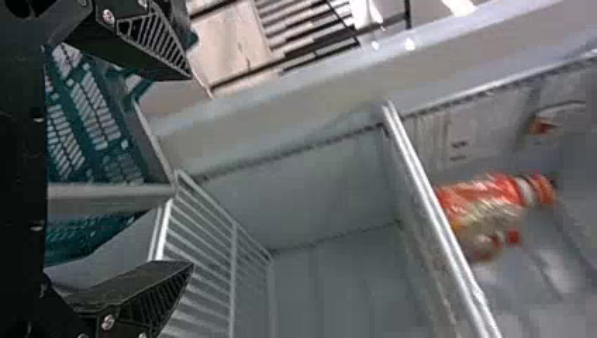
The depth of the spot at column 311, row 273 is 0.618 m.
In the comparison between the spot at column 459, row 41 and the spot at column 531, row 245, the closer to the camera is the spot at column 459, row 41.
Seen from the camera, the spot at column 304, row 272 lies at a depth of 0.623 m.
